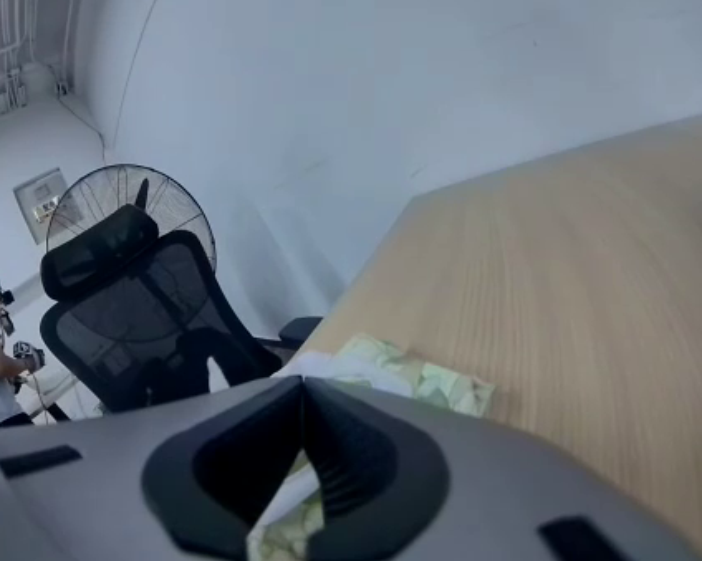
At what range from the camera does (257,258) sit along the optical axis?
123.8 centimetres

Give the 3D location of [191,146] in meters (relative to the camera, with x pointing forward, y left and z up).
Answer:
(0.974, 0.775, 0.660)

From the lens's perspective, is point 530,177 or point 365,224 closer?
point 530,177

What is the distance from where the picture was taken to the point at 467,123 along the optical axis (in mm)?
534

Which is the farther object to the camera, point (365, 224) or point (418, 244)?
point (365, 224)

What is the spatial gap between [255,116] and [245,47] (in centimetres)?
25.2

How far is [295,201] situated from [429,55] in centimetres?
65.4

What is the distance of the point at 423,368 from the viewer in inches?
5.61

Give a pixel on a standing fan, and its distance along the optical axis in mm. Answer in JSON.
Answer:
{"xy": [121, 197], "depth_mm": 697}

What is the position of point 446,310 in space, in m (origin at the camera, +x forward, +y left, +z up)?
(0.258, -0.099, -0.031)

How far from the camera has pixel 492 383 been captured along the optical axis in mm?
168

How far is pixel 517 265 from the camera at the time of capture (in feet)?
0.849

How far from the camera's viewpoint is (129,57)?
0.746m

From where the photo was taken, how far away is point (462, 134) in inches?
21.89

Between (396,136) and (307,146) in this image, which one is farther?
(307,146)

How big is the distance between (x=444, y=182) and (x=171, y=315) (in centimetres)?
84.3

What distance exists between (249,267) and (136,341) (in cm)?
83.9

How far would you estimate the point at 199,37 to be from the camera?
602 millimetres
